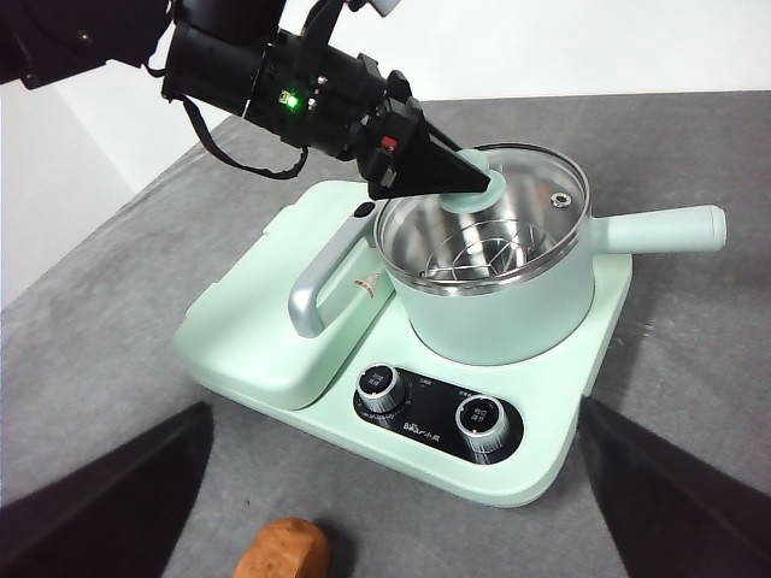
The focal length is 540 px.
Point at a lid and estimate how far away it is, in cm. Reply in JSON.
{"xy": [542, 199], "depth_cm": 37.8}
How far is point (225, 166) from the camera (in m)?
0.922
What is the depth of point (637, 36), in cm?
66.0
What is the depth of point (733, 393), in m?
0.396
